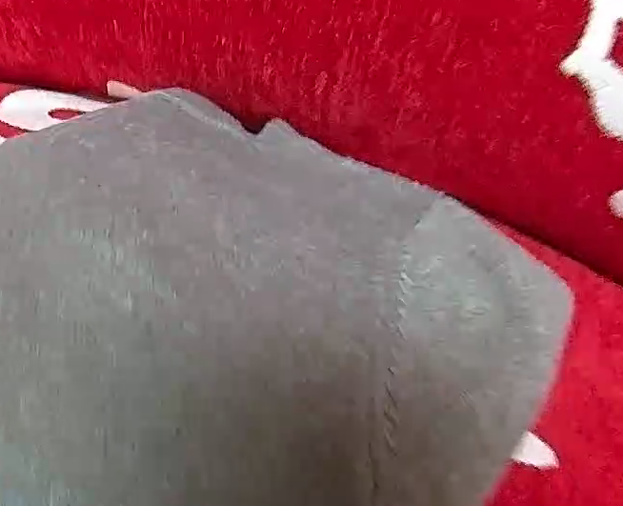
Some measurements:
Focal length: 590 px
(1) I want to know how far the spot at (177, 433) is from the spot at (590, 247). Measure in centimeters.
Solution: 25.6 cm
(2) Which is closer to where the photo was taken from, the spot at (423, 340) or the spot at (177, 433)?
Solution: The spot at (177, 433)
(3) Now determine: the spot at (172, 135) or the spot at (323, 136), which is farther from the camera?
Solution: The spot at (323, 136)
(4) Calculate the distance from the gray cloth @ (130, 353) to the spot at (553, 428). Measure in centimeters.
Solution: 16.7 cm
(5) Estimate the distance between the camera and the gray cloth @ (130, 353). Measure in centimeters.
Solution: 13.7 cm
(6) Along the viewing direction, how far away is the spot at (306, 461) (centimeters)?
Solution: 13.4 cm
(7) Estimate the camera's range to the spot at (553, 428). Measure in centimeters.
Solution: 21.3 cm
